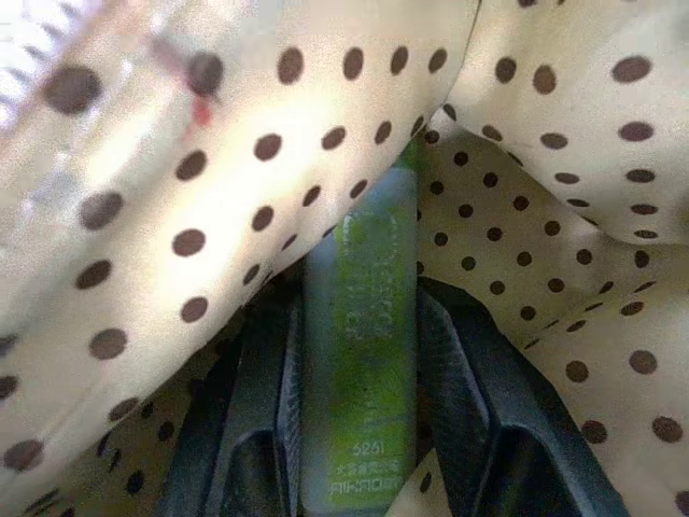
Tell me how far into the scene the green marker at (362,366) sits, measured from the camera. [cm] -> Estimated at 8.6 centimetres.
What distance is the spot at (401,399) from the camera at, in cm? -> 8.7 centimetres from the camera.
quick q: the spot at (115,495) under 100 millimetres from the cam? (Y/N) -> Y
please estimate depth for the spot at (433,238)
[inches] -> Roughly 4.2 inches.
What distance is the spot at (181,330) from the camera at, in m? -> 0.062 metres.
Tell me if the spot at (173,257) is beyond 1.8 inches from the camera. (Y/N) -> Y
